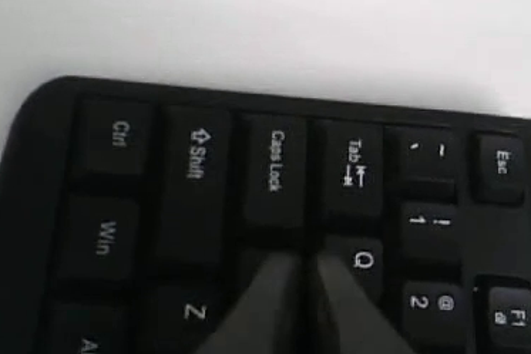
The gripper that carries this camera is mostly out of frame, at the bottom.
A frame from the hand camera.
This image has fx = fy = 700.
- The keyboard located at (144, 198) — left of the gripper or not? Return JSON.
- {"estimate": true}
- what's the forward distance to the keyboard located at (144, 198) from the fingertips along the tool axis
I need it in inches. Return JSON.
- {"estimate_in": 2}
